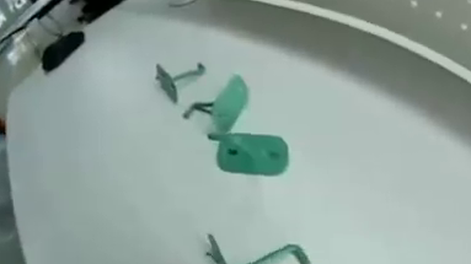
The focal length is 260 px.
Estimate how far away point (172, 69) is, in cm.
24.4
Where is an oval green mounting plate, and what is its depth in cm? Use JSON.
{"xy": [244, 152], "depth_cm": 15.7}
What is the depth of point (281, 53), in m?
0.221
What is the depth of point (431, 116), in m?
0.151
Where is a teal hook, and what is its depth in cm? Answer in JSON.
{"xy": [166, 81], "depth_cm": 21.2}
